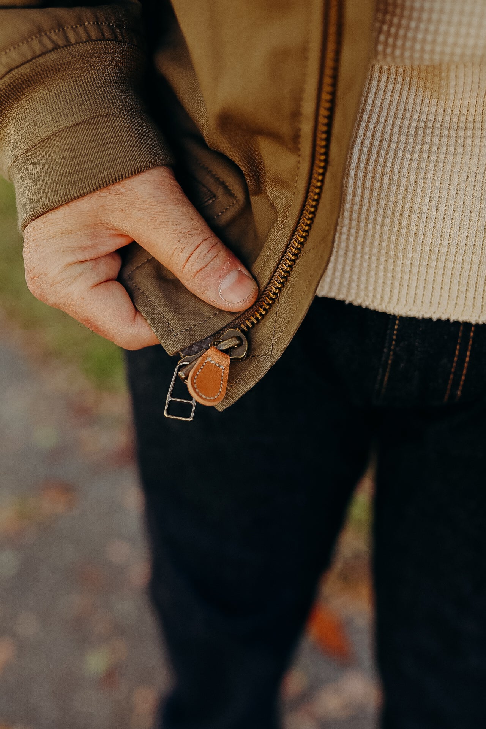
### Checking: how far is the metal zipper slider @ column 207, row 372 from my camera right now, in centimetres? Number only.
38.4

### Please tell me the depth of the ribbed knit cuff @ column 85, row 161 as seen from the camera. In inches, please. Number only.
14.6

